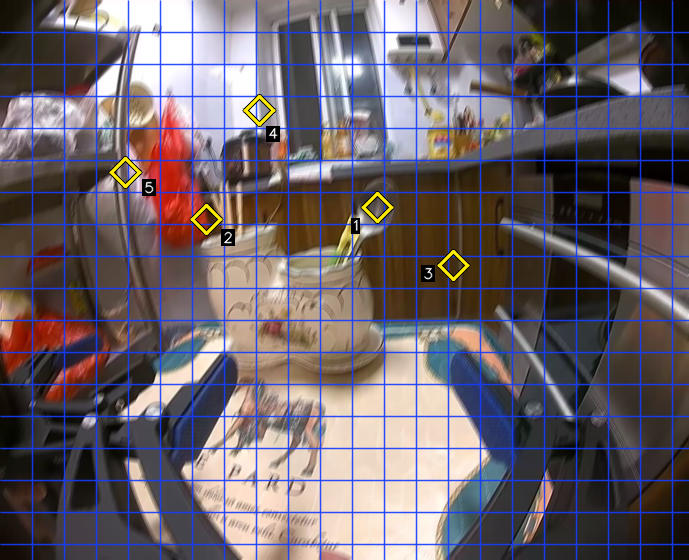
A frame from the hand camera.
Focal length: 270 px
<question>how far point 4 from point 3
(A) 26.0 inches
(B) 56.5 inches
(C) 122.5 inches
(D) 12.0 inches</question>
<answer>B</answer>
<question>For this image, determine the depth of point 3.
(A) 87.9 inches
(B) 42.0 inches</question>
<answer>B</answer>
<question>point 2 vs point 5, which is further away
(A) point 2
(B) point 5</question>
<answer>A</answer>
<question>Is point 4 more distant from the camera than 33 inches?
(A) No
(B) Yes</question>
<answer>B</answer>
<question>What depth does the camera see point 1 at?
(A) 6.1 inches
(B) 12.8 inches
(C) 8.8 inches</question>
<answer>C</answer>
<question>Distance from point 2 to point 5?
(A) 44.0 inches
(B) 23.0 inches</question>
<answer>B</answer>
